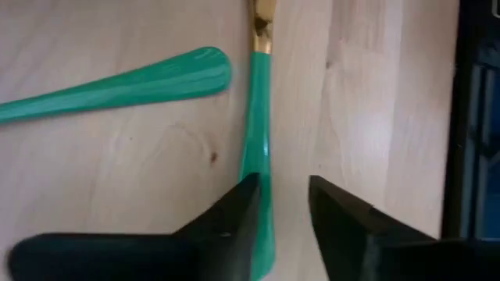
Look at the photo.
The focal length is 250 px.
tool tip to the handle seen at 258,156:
1.7cm
